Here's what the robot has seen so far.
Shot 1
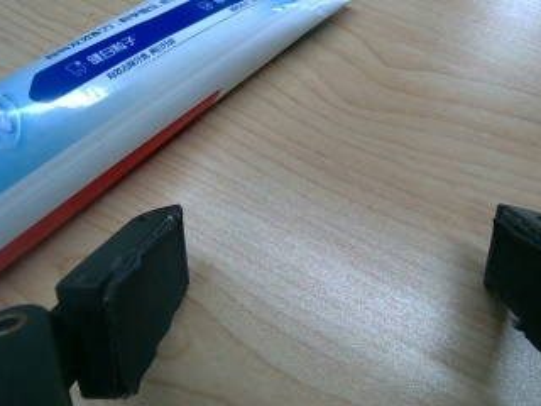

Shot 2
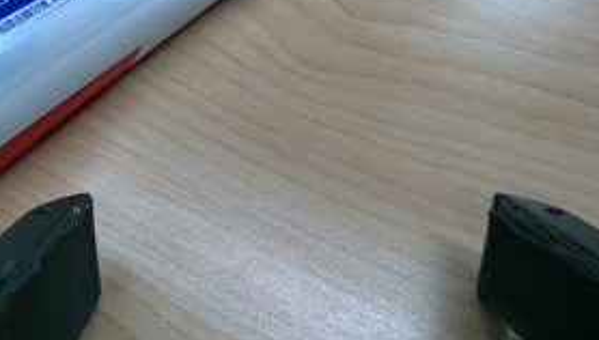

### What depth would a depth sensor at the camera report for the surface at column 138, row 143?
117 mm

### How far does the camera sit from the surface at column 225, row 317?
96 mm

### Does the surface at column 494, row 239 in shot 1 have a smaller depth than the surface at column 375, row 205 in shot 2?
yep

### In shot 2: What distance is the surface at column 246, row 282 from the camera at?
101 mm

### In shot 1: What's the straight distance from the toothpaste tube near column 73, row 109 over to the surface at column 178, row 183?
35 mm

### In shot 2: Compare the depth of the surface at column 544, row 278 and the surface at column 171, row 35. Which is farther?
the surface at column 171, row 35

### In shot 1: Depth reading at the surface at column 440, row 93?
128 mm

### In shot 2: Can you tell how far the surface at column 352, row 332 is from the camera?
98 mm

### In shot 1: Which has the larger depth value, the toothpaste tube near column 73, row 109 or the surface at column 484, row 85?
the surface at column 484, row 85

